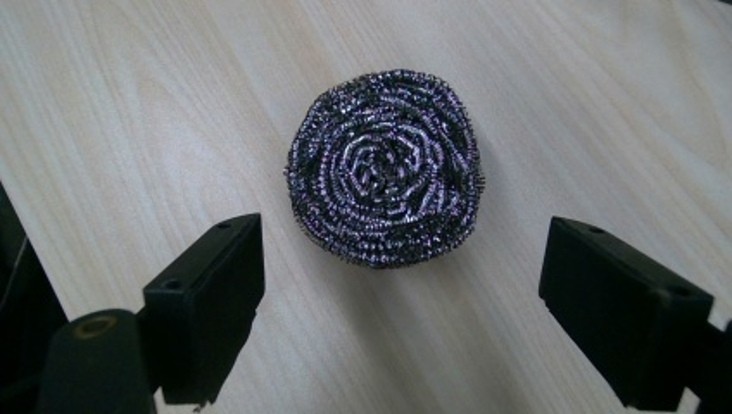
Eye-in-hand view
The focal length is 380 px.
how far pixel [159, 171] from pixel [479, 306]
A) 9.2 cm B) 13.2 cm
B
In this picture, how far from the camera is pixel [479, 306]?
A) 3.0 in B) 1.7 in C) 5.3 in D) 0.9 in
C
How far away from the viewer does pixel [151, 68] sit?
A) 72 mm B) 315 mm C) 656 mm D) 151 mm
D
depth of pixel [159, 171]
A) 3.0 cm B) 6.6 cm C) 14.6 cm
C
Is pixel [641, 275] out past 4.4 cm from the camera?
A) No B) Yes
B
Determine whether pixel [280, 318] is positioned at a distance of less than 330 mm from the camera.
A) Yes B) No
A
